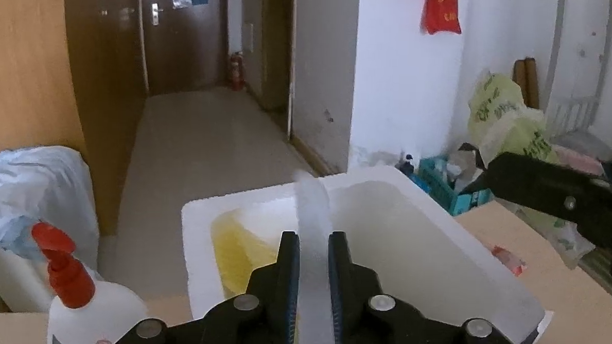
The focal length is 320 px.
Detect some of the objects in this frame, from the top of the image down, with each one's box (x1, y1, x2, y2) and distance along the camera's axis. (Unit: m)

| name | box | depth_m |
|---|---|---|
| red fire extinguisher | [230, 52, 244, 91] | 3.544 |
| green plastic bag | [468, 74, 558, 164] | 0.111 |
| teal plastic basket | [418, 157, 494, 216] | 1.557 |
| yellow sponge | [211, 213, 277, 296] | 0.191 |

